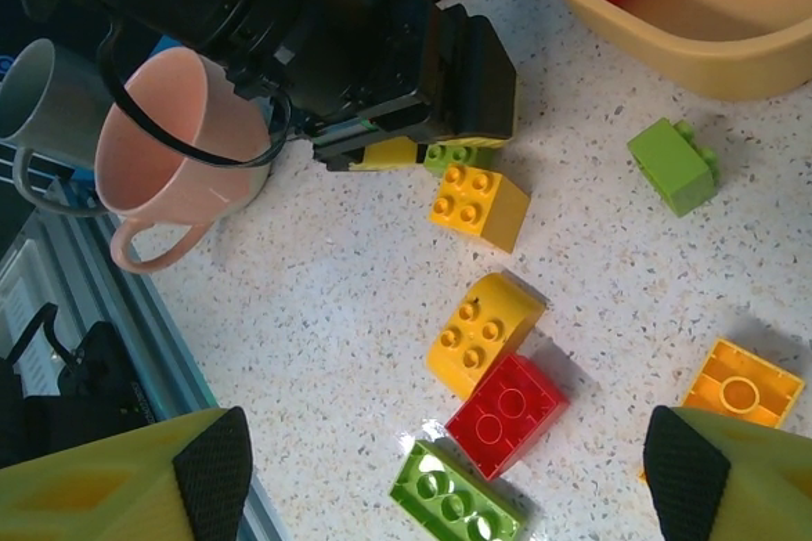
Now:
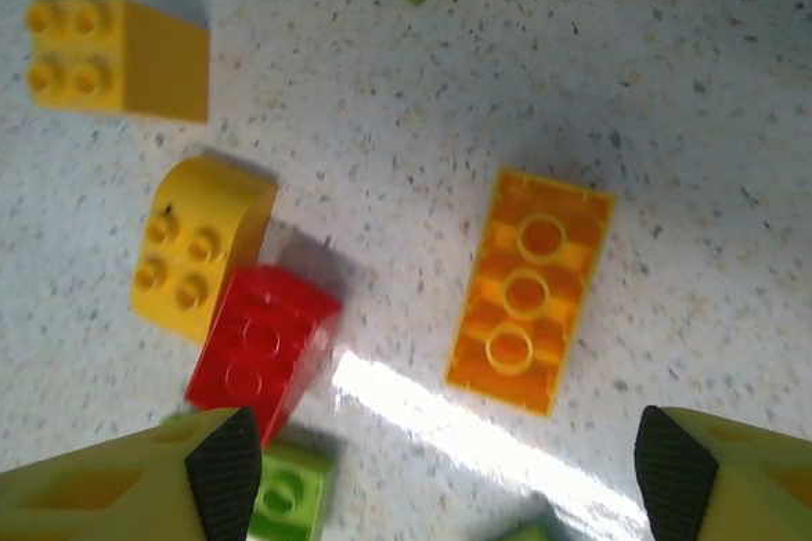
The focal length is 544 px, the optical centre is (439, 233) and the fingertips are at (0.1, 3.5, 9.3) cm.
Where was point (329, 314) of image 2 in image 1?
[560, 405]
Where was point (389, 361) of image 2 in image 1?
[592, 456]
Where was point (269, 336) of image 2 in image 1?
[516, 405]
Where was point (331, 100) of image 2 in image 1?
[601, 261]
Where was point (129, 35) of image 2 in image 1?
[496, 195]
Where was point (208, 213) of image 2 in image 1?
[498, 311]
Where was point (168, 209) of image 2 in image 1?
[475, 301]
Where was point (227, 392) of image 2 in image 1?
[475, 434]
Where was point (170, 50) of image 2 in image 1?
[510, 206]
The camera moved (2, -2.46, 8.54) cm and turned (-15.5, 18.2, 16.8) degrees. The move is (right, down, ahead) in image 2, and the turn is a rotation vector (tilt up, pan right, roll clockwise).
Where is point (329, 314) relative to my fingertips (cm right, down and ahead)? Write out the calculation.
In image 1: (560, 405)
Lens distortion: small
Corrected for the turn = (560, 405) rotated by (15.5, -18.2, -16.8) degrees = (406, 236)
Shift in y = 236 − 314 = -78 px
Pixels from centre = 236 − 233 = 3 px
Depth = (focal length × move down − pixels from centre × move ahead) / shift = (544 × (-2.46) − 3 × 8.54) / (-78) = (-1338.24 − 25.62) / (-78) = -1363.86 / (-78) = 17.5 cm
Right of the camera = (x − centre x) × depth / focal length = (329 − 439) × 17.5 / 544 = -3.5 cm
Down from the camera = (y − centre y) × depth / focal length = (314 − 233) × 17.5 / 544 = 2.6 cm
From the fingertips = (right, down, depth) − fingertips = (-3.5, 2.6, 17.5) − (0.1, 3.5, 9.3) = (-3.6, -0.9, 8.2) cm
Is that point where the fingertips would close? no
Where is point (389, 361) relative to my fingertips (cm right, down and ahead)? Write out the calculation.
In image 1: (592, 456)
Lens distortion: small
Corrected for the turn = (592, 456) rotated by (15.5, -18.2, -16.8) degrees = (444, 269)
Shift in y = 269 − 361 = -92 px
Pixels from centre = 269 − 233 = 36 px
Depth = (focal length × move down − pixels from centre × move ahead) / shift = (544 × (-2.46) − 36 × 8.54) / (-92) = (-1338.24 − 307.44) / (-92) = -1645.68 / (-92) = 17.9 cm
Right of the camera = (x − centre x) × depth / focal length = (389 − 439) × 17.9 / 544 = -1.6 cm
Down from the camera = (y − centre y) × depth / focal length = (361 − 233) × 17.9 / 544 = 4.2 cm
From the fingertips = (right, down, depth) − fingertips = (-1.6, 4.2, 17.9) − (0.1, 3.5, 9.3) = (-1.7, 0.7, 8.6) cm
Is that point where the fingertips would close? no
